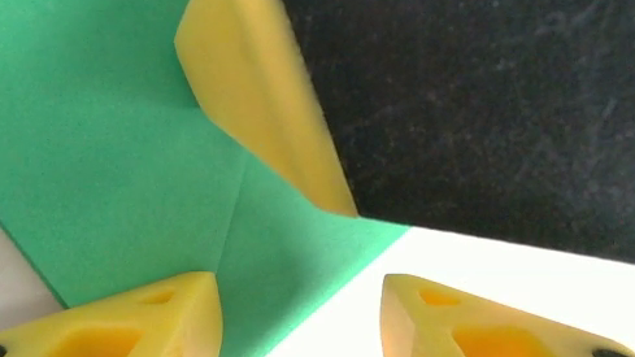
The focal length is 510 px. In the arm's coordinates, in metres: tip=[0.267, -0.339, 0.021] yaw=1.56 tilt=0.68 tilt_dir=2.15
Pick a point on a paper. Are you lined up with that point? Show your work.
Paper: at (55, 53)
Where the gripper would land if lowered vertically: (274, 280)
Gap right in the picture ≈ -0.037 m
Gap up in the picture ≈ 0.044 m
Picture right, in the arm's axes = (cos(yaw), sin(yaw)) = (cos(1.56), sin(1.56)) = (0.011, 1.000)
Picture up, in the arm's axes = (-sin(yaw), cos(yaw)) = (-1.000, 0.011)
Move = gap right × picture right + gap up × picture up = -0.037 × (0.011, 1.000) + 0.044 × (-1.000, 0.011) = (-0.044, -0.037) m
Goal = tip + move = (0.267, -0.339) + (-0.044, -0.037) = (0.223, -0.376) m
Distance to move = √((-0.044)² + (-0.037)²) = 0.057 m
Lined up (within 0.02 m)? 0.057 ≥ 0.02, so no
